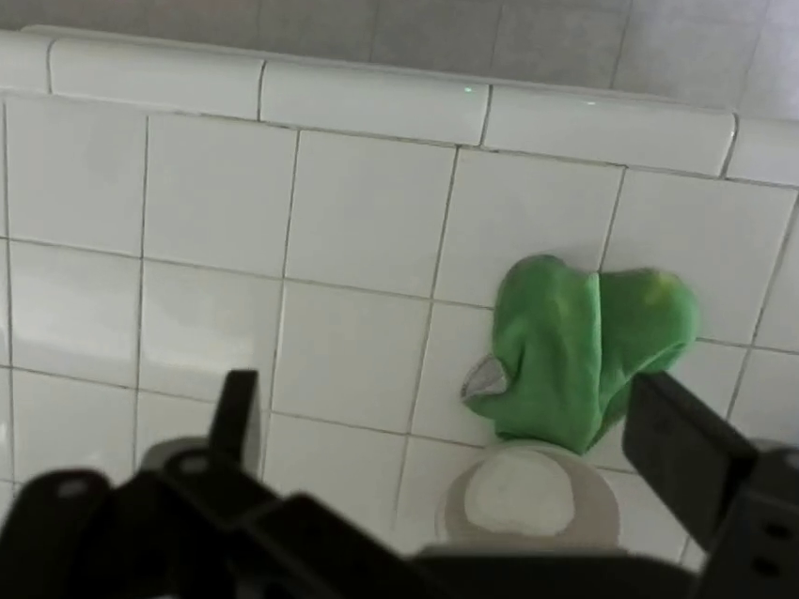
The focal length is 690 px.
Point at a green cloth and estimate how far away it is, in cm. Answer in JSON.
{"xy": [591, 328], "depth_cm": 46.2}
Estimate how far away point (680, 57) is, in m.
1.302
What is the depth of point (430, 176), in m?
0.483
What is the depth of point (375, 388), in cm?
53.6
